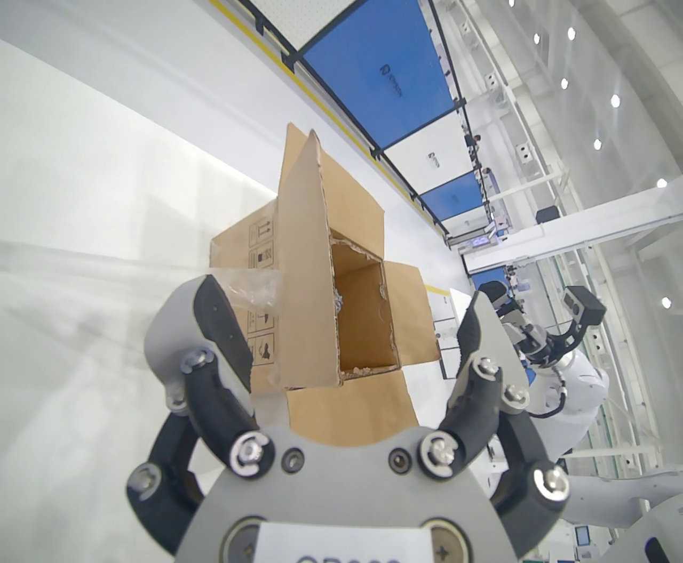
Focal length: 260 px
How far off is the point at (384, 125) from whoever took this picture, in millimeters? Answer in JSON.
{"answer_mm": 2800}
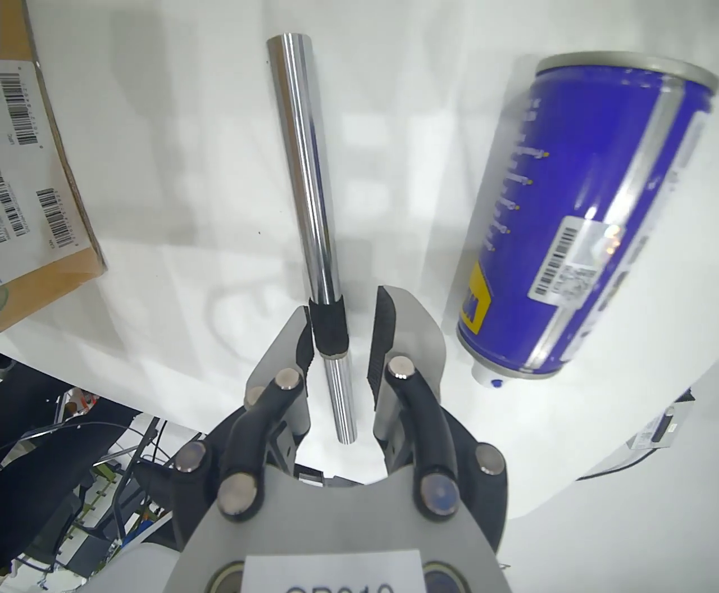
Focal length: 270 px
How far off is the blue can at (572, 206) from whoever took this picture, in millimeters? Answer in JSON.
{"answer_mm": 70}
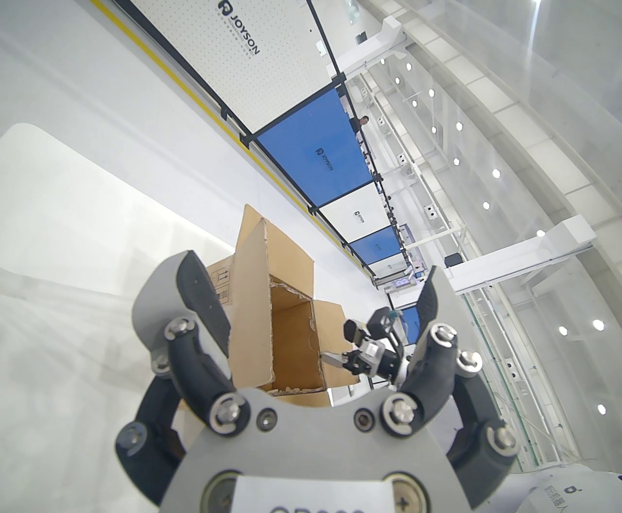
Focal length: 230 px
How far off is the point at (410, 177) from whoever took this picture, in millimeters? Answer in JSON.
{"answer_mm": 7041}
